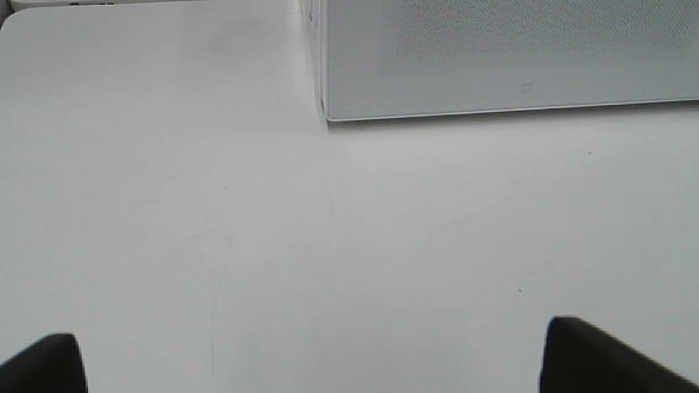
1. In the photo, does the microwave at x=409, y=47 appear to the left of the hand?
No
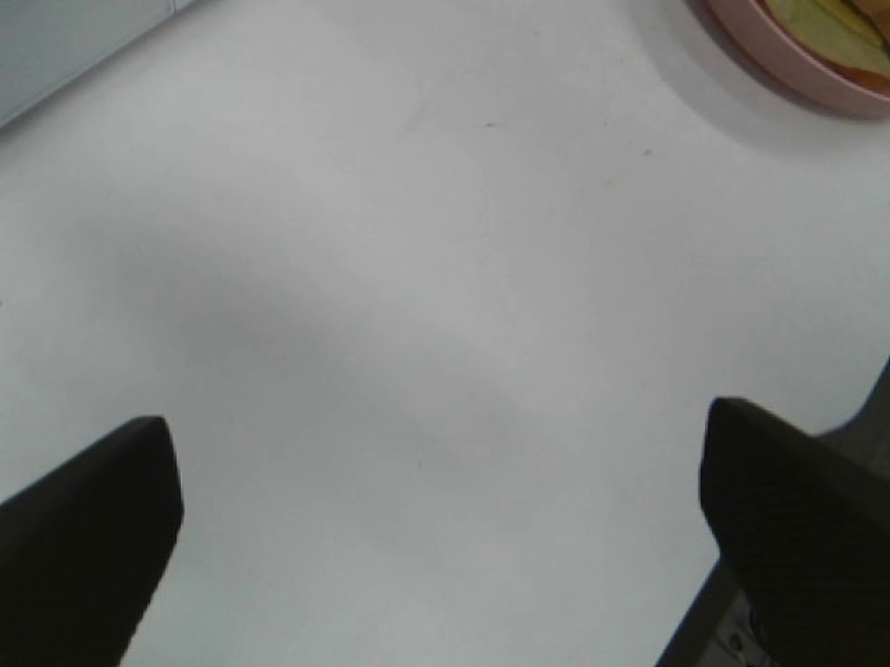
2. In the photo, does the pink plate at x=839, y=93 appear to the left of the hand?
No
